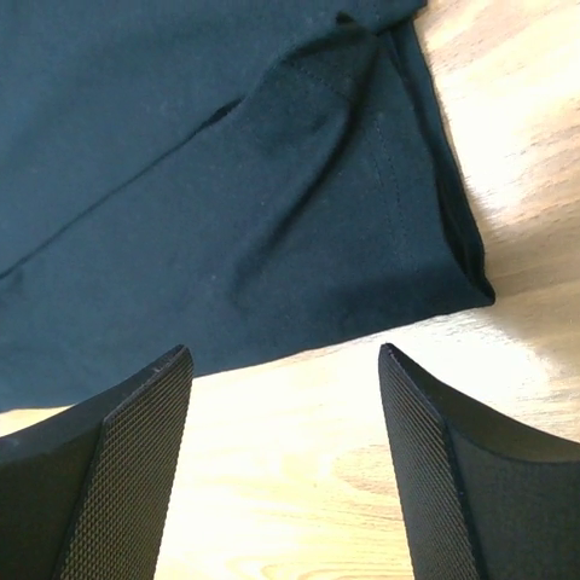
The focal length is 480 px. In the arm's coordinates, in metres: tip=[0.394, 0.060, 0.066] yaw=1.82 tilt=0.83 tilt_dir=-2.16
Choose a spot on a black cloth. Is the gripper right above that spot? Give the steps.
Black cloth: at (219, 178)
Spot straight below the gripper: (353, 316)
Gap right in the picture ≈ -0.068 m
Gap up in the picture ≈ 0.050 m
Picture right, in the arm's axes = (cos(yaw), sin(yaw)) = (cos(1.82), sin(1.82)) = (-0.247, 0.969)
Picture up, in the arm's axes = (-sin(yaw), cos(yaw)) = (-0.969, -0.247)
Move = gap right * picture right + gap up * picture up = -0.068 * (-0.247, 0.969) + 0.050 * (-0.969, -0.247) = (-0.032, -0.078) m
Goal = tip + move = (0.394, 0.060) + (-0.032, -0.078) = (0.362, -0.018) m
Distance to move = sqrt((-0.032)^2 + (-0.078)^2) = 0.084 m
Lined up (within 0.02 m)? 0.084 >= 0.02, so no
